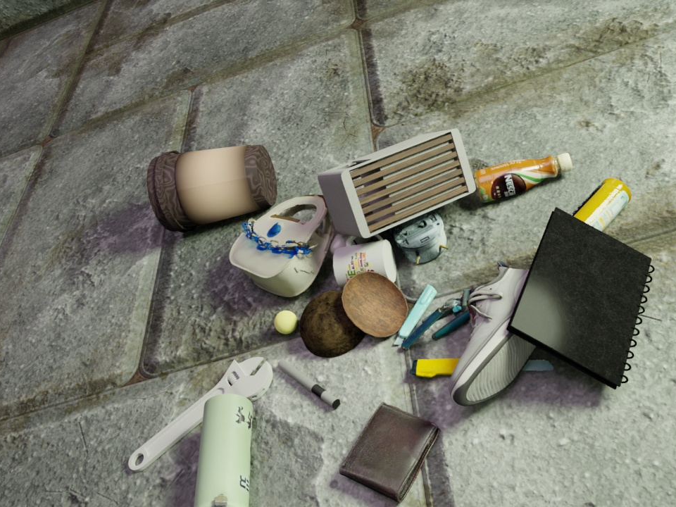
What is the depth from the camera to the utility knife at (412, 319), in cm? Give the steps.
Edge pixels: (433, 286), (395, 346)
True size parallel to the image plane: about 11.4 cm
Size in pixels = sqrt((433 - 395)^2 + (346 - 286)^2) = 71 px
Focal length: about 650 px
Depth = focal length * true size / size in pixels = 650 * 11.4 / 71 = 104.4 cm
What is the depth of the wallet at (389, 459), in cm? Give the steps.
Edge pixels: (409, 413), (369, 488)
True size parallel to the image plane: about 11.8 cm
Size in pixels = sqrt((409 - 369)^2 + (488 - 413)^2) = 85 px
Depth = focal length * true size / size in pixels = 650 * 11.8 / 85 = 90.2 cm
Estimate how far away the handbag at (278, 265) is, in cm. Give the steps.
Edge pixels: (316, 194), (264, 290)
True size parallel to the image plane: about 19.9 cm
Size in pixels = sqrt((316 - 264)^2 + (290 - 194)^2) = 109 px
Depth = focal length * true size / size in pixels = 650 * 19.9 / 109 = 118.7 cm
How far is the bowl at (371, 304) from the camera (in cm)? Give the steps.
Edge pixels: (342, 304), (408, 305)
True size parallel to the image plane: about 10.7 cm
Size in pixels = sqrt((408 - 342)^2 + (305 - 304)^2) = 66 px
Depth = focal length * true size / size in pixels = 650 * 10.7 / 66 = 105.4 cm
